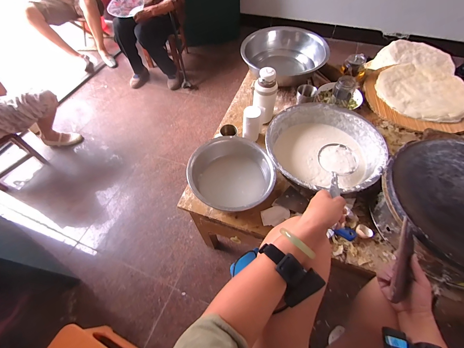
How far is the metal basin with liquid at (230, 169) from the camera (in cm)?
68.9
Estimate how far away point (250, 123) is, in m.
0.779
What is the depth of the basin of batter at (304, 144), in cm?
73.9
